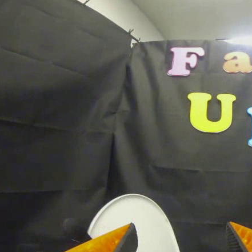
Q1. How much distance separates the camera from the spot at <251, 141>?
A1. approx. 36.6 in

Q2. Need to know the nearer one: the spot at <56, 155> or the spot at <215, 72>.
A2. the spot at <56, 155>

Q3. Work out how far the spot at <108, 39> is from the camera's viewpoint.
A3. approx. 49.7 in

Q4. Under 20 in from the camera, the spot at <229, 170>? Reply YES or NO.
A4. NO

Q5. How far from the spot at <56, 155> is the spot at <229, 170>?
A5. approx. 38.4 in

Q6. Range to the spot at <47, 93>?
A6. approx. 36.3 in

